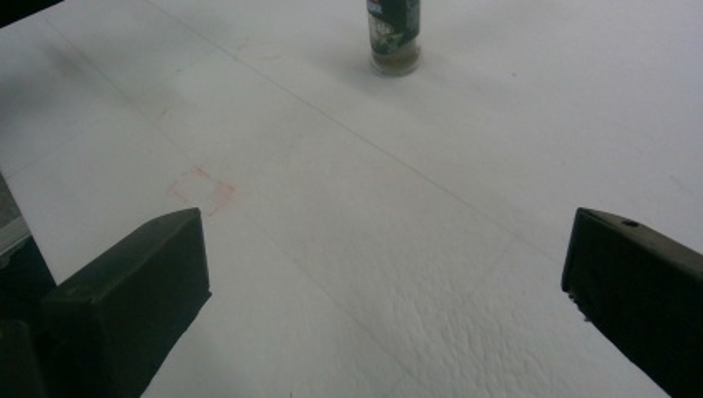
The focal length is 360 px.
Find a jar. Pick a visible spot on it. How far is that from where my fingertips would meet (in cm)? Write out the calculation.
Where the fingertips would meet: at (379, 219), depth ≈ 11.2 cm
Jar: at (395, 33), depth ≈ 25.0 cm
Forward = object depth − fingertip depth = 25.0 − 11.2 = 13.8 cm
Right of the fingertips ≈ 2.2 cm
Down from the fingertips ≈ -12.1 cm
Distance = √(forward² + right² + down²) = √(13.8² + 2.2² + (-12.1)²) = 18.5 cm
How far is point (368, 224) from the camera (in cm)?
21.3
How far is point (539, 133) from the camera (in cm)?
23.4
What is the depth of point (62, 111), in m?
0.310
